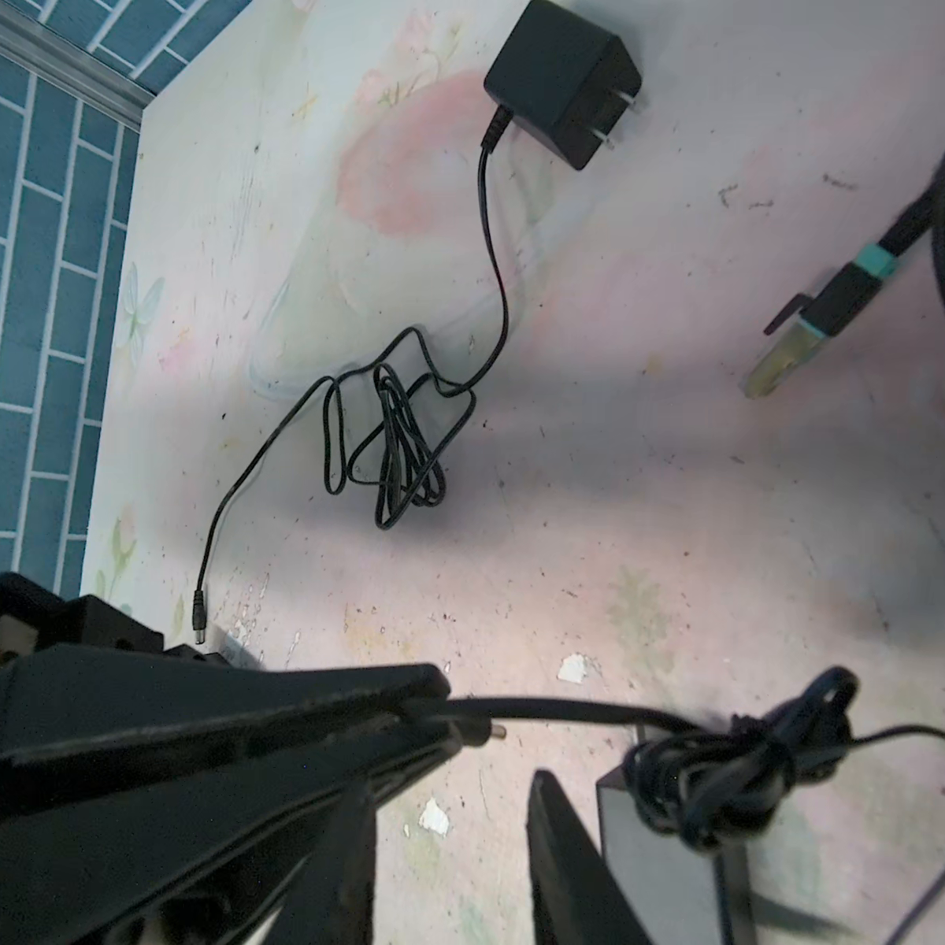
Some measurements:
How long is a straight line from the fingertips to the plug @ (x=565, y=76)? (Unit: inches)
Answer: 8.6 inches
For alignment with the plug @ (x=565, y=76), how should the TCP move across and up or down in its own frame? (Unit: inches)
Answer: 1.8 inches right / 5.0 inches up
